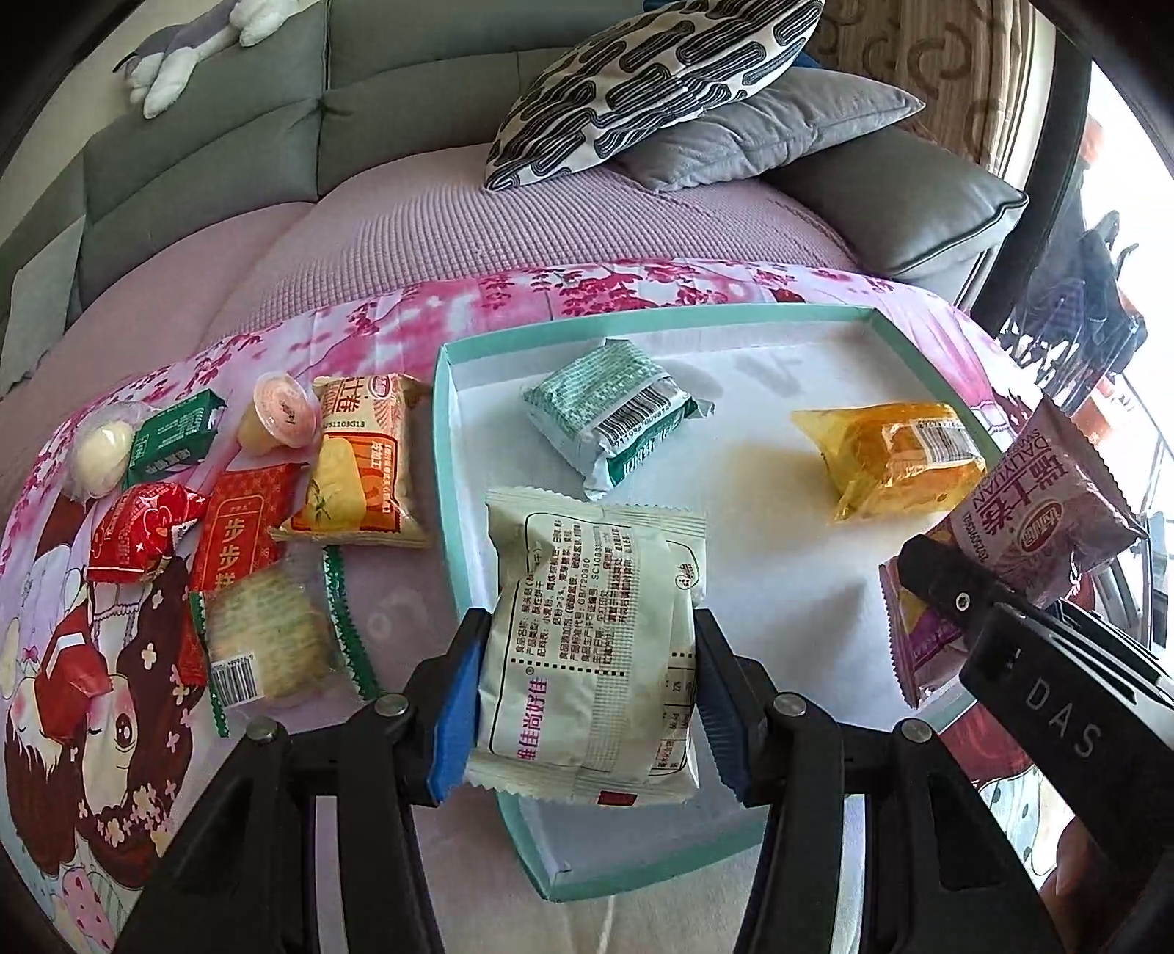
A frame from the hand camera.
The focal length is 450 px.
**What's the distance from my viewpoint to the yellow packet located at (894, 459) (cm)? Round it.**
The depth is 15 centimetres.

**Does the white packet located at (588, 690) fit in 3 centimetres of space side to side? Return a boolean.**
false

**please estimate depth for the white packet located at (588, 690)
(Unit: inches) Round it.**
The white packet located at (588, 690) sits about 4 inches away.

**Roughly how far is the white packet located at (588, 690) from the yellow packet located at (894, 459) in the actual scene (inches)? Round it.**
Just about 6 inches.

